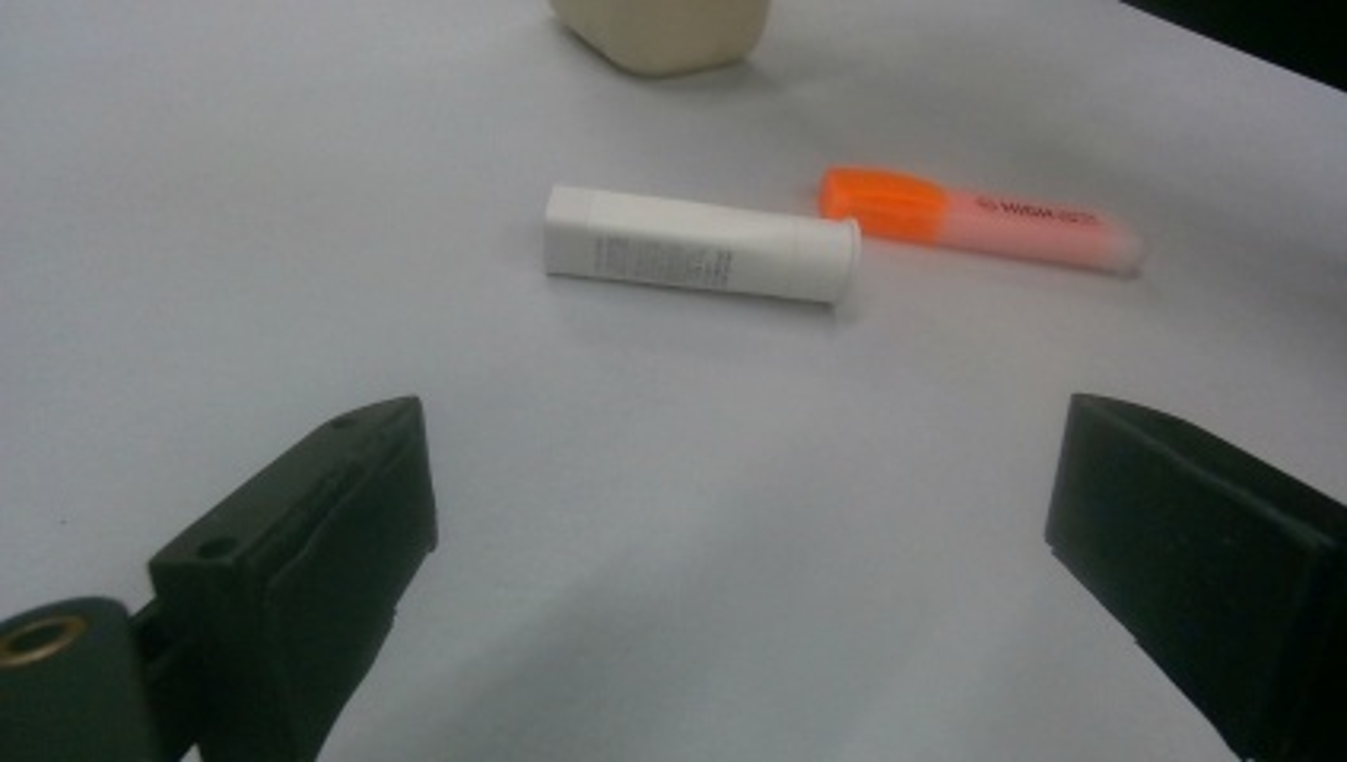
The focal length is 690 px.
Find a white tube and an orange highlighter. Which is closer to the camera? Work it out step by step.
White tube: pixel (636, 239), depth ~ 19.2 cm
Orange highlighter: pixel (903, 211), depth ~ 23.7 cm
Compare the depths: 19.2 < 23.7
Closer: white tube
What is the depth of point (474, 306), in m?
0.19
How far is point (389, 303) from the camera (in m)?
0.18
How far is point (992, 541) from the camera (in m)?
0.17
